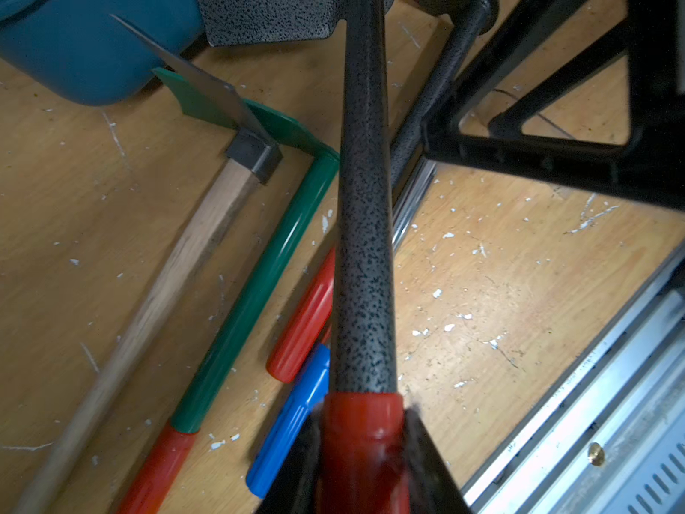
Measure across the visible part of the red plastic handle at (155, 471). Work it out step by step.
True size ≈ 2.5 cm
Edge pixels: (143, 465), (173, 482)
Apparent size = √((173 − 143)² + (482 − 465)²) = 34 px
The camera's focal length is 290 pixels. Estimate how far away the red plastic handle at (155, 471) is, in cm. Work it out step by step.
Depth = focal length × true size ÷ apparent size = 290 × 2.5 ÷ 34 = 21.3 cm
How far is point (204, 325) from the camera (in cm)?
24.1
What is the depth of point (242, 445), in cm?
23.5
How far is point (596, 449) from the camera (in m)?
0.246
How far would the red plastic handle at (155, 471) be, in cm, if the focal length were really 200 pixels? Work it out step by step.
Depth = focal length × true size ÷ apparent size = 200 × 2.5 ÷ 34 = 14.7 cm
